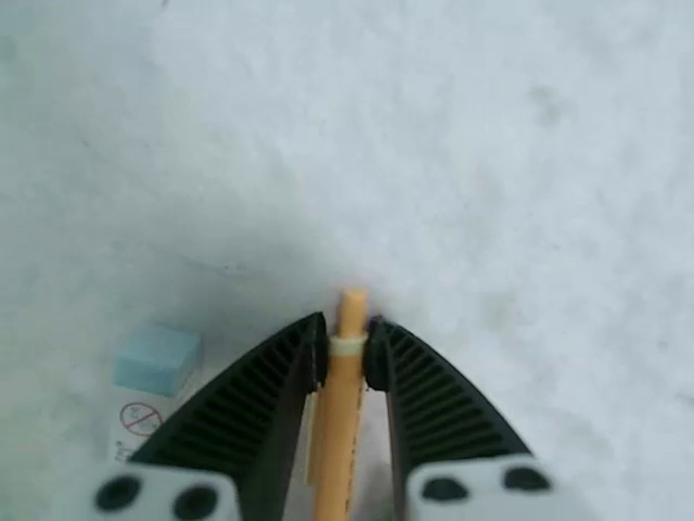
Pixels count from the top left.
**what is distance of pixel (343, 131) to the camera
Use m. Reply in plain English.**
0.119m or so.

**I need to know which is nearer the camera, pixel (398, 406) or pixel (98, 278). Reply in plain English.**
Looks like pixel (398, 406).

**distance from pixel (553, 21) to pixel (492, 417)? Use m. Reply in plain English.**
The distance is about 0.085m.

**Would you say the pencil @ (346, 368) lies more than 0.2m from where the camera is?**
no

**What depth would a depth sensor at the camera report for pixel (75, 202)? Use m. Reply in plain English.**
0.129m.

**distance camera pixel (382, 450)
Use m. Reply in plain English.**
That's 0.155m.

